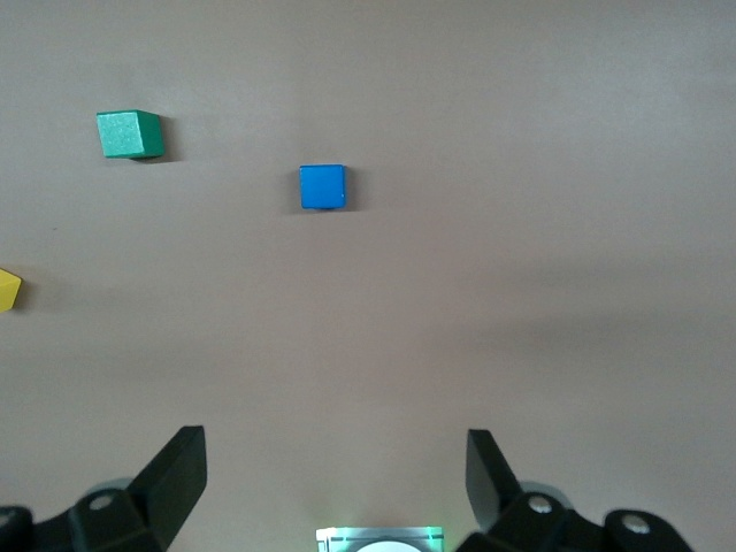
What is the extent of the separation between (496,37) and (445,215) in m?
0.213

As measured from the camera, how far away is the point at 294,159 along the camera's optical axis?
54.8 centimetres

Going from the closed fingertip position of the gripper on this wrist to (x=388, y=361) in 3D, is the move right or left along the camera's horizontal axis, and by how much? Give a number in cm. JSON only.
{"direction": "right", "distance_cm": 3.4}

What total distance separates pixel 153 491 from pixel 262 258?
477mm

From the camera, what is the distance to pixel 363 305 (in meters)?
0.588

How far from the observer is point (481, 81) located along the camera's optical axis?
0.524m

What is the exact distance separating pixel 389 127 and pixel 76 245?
43.1 cm

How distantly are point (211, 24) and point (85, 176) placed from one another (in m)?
0.244

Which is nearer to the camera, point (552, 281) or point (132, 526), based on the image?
point (132, 526)

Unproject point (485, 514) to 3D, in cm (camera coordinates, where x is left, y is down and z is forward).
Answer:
(-3.3, 6.7, 12.5)

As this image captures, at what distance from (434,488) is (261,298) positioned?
0.372 metres

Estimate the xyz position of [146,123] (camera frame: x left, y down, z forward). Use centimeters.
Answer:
(26.0, -17.9, 51.2)

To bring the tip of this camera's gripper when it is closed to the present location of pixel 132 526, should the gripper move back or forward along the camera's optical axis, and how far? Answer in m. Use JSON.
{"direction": "back", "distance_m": 0.064}

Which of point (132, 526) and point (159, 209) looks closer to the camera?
point (132, 526)

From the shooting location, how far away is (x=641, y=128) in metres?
0.533

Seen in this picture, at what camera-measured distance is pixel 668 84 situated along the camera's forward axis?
1.712 ft

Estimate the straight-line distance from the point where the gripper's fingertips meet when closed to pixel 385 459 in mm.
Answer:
516

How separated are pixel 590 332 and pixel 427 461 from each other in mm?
289

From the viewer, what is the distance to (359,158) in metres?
0.546

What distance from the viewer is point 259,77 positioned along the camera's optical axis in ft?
1.730

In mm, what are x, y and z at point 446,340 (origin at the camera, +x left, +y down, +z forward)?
(-102, 85, 597)

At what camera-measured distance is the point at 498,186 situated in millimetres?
551

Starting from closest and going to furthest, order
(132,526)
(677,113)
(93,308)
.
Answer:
(132,526)
(677,113)
(93,308)

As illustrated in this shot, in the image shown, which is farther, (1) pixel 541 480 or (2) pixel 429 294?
(1) pixel 541 480

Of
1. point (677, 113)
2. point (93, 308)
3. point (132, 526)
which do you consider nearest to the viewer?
point (132, 526)

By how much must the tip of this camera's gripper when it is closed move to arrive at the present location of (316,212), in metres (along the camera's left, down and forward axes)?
(0.057, -0.142, 0.398)

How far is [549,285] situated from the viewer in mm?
577
